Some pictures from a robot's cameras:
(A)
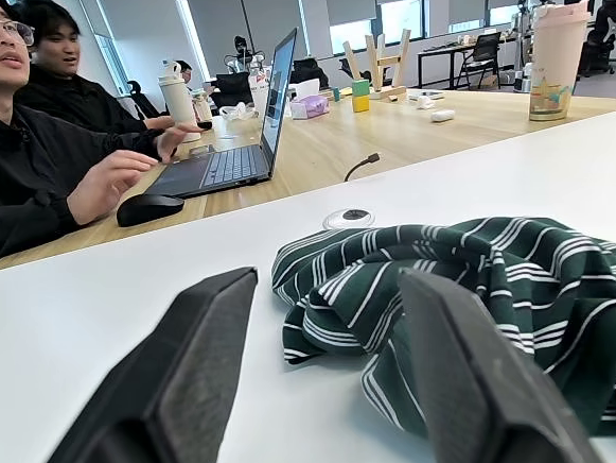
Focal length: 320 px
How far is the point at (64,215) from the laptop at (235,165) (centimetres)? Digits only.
29.7

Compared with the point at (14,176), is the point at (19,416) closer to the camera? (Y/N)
Y

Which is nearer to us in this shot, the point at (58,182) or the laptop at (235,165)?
laptop at (235,165)

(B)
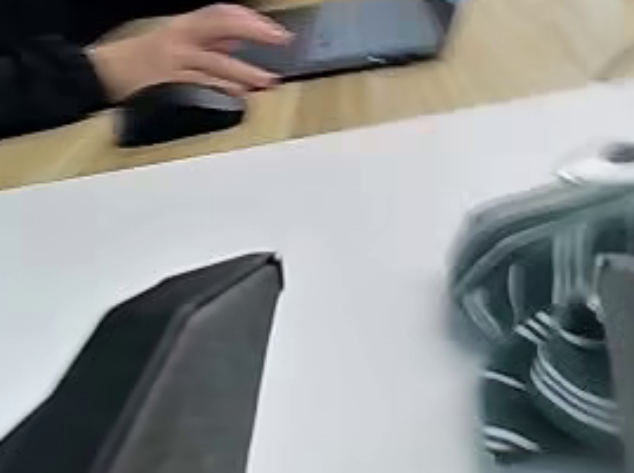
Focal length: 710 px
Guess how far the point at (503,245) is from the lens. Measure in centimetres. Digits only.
23.0

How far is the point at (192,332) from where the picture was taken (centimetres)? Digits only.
7.5

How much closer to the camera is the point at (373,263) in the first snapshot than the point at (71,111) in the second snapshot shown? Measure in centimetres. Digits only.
40.5

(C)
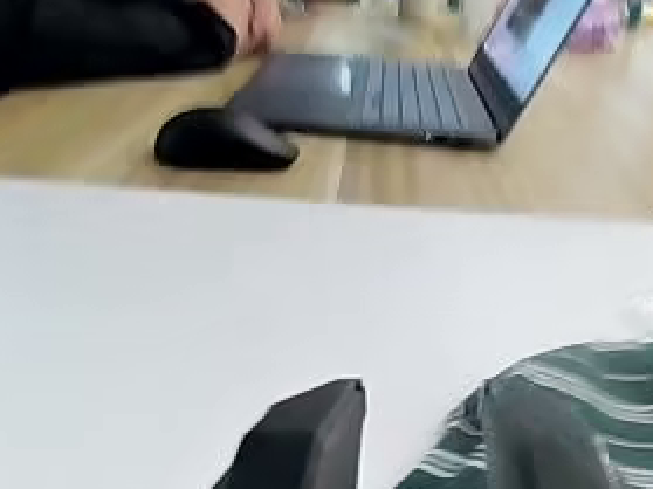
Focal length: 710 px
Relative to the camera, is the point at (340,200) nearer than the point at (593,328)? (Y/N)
N

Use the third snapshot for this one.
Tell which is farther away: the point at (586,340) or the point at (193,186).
point at (193,186)

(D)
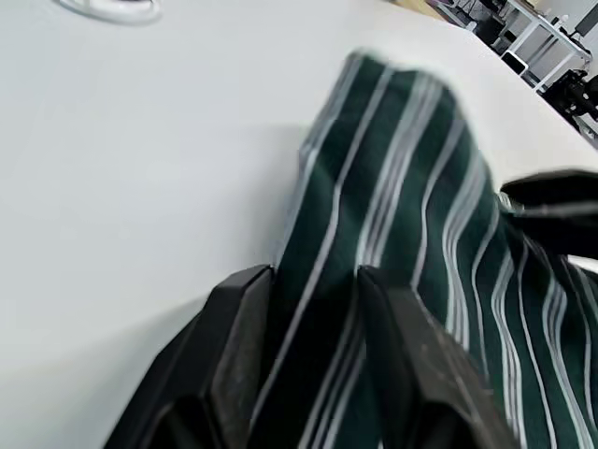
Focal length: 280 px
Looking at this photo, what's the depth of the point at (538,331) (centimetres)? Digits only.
15.4

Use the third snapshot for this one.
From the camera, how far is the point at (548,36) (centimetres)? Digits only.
60.4

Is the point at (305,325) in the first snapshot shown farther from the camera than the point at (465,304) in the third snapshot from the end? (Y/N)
N

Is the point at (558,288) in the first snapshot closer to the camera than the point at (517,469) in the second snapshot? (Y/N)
Y

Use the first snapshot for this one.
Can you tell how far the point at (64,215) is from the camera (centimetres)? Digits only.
53.1

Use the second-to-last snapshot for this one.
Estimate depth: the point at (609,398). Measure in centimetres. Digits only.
24.6

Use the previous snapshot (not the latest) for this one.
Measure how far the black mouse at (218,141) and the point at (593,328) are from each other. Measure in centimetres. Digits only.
27.8

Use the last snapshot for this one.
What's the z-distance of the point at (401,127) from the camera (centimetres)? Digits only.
12.7

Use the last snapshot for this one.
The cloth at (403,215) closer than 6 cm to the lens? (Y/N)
N

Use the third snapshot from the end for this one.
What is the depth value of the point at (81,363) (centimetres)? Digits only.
7.2

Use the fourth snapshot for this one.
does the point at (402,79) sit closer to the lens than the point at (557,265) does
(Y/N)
Y

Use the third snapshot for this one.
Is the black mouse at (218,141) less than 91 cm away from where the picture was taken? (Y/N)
Y

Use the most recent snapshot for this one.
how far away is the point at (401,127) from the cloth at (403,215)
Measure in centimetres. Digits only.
4.1

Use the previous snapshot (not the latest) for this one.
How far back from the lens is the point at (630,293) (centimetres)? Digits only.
33.1

